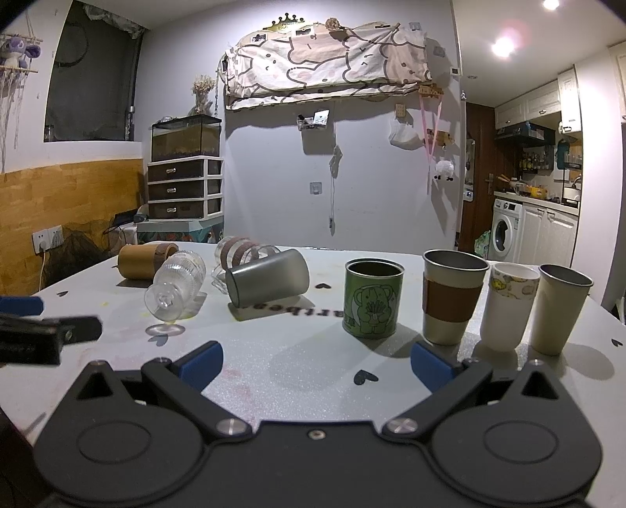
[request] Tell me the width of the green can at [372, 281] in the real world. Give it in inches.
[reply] Somewhere near 2.6 in.
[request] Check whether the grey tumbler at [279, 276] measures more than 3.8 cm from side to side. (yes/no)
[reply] Yes
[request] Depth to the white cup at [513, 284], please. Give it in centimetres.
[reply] I'd say 26.4 cm.
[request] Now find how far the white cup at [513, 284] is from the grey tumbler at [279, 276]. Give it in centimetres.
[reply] About 30.9 cm, straight-line.
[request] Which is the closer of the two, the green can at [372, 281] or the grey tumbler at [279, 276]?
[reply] The green can is closer to the camera.
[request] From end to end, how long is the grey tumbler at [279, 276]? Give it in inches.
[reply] 4.8 in or so.
